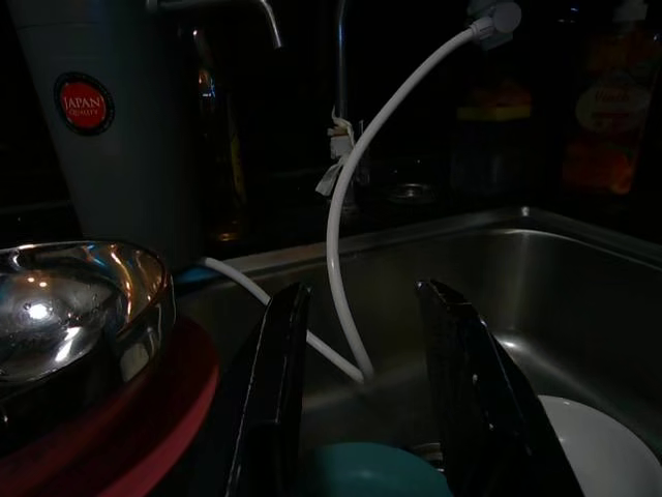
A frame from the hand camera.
**Question:** distance camera the surface at (631,33)
Answer in inches. Round it. Tell me briefly.
**Answer:** The depth of the surface at (631,33) is 20 inches.

**Question:** distance camera the surface at (266,328)
Answer in inches. Round it. Use a full sentence.
**Answer:** The surface at (266,328) lies at roughly 3 inches from the camera.

**Question:** Quick one: the surface at (601,83) or the surface at (413,471), which is farther out from the camera? Use a full sentence.
**Answer:** Between the surface at (413,471) and the surface at (601,83), the more distant from the lens is the surface at (601,83).

**Question:** depth from camera for the surface at (262,376)
Answer in inches. Round it. Use a full sentence.
**Answer:** The distance between the lens and the surface at (262,376) is 3 inches.

**Question:** How far back from the lens is the surface at (324,402), in inches? Round it. Use a full sentence.
**Answer:** The range from the camera to the surface at (324,402) is 20 inches.

**Question:** Could you tell me how far apart the surface at (266,328) and the surface at (601,83) really are, in inches? Round it. Use a full sentence.
**Answer:** Taking depth into account, the surface at (266,328) and the surface at (601,83) are 24 inches apart.

